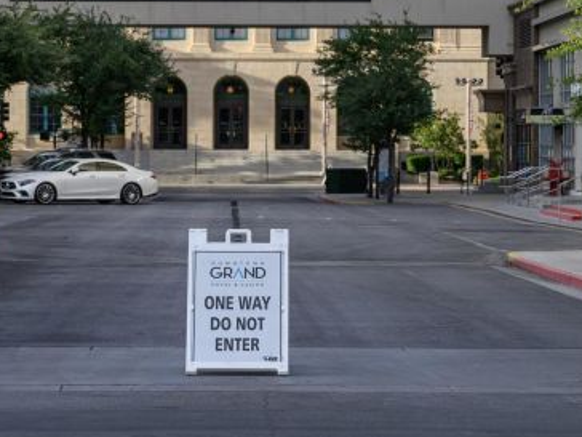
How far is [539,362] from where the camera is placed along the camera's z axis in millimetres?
16367

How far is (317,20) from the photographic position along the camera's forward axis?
67.5 m

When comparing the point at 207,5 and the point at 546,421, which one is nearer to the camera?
the point at 546,421

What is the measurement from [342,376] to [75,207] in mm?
42680

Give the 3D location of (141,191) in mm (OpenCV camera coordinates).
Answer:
(-5023, -914, 60323)

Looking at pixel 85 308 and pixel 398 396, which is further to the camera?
pixel 85 308

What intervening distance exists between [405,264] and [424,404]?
17.0 m

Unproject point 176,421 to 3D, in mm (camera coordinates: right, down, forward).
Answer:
(-765, 1355, 12113)

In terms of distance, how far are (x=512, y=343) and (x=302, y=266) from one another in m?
11.8

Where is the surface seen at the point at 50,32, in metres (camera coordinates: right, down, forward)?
(-8.49, -6.53, 62.95)

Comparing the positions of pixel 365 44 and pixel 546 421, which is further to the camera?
pixel 365 44

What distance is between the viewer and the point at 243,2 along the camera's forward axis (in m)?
64.8

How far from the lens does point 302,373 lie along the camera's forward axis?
15110mm

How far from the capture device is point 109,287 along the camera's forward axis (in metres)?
24.8

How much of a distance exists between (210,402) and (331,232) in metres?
28.0

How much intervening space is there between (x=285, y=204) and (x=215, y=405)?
163ft

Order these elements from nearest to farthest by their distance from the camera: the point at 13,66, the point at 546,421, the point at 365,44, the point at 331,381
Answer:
the point at 546,421 < the point at 331,381 < the point at 13,66 < the point at 365,44

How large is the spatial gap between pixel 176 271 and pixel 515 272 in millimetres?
5424

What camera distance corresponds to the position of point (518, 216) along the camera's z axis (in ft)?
167

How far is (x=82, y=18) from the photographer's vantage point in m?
75.6

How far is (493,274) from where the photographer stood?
28.3 metres

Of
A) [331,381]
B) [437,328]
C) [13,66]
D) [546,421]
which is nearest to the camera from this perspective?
[546,421]

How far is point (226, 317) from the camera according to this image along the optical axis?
14632mm
